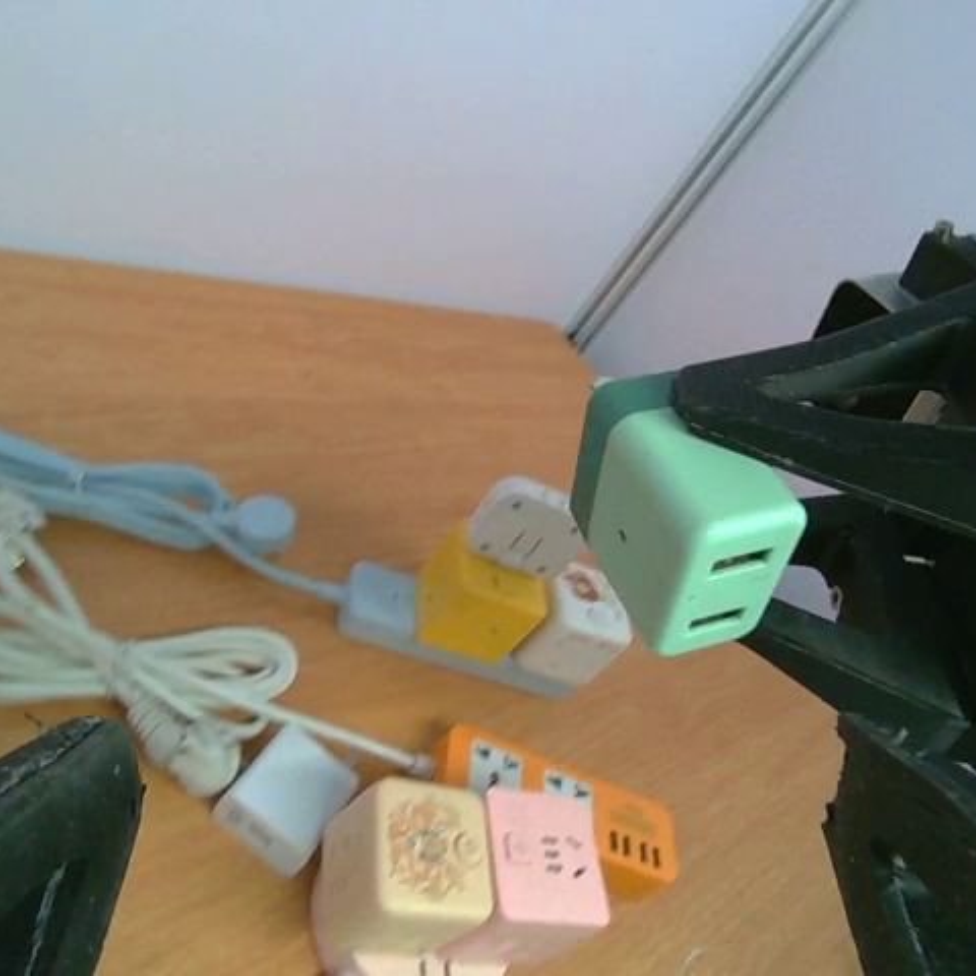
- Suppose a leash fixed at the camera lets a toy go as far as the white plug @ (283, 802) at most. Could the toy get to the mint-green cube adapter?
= yes
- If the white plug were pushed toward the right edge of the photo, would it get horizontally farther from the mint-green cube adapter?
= no
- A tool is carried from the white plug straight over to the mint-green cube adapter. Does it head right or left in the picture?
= right
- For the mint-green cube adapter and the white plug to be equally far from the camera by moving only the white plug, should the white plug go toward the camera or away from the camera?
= toward the camera
